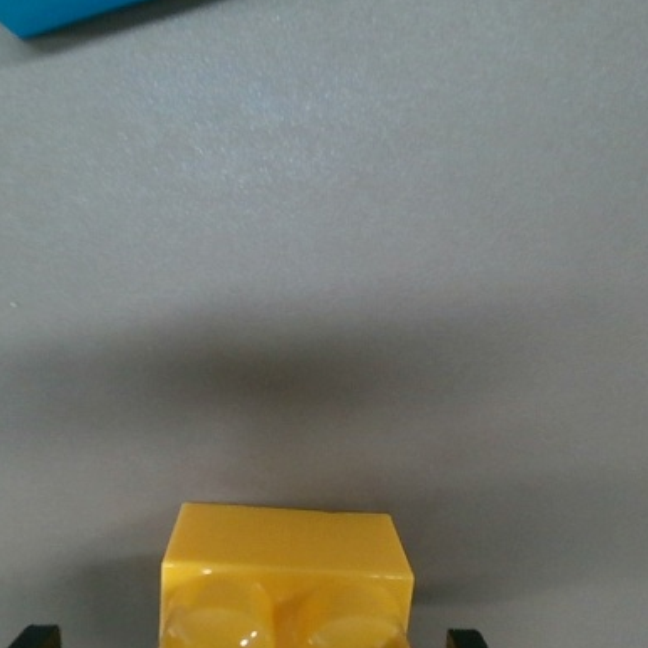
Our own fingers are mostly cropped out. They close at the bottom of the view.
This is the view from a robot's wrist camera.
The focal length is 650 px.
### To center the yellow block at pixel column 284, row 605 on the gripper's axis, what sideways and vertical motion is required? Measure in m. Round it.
The planar move that aligns the end effector with the yellow block at pixel column 284, row 605 is 0.01 m right and 0.01 m up.

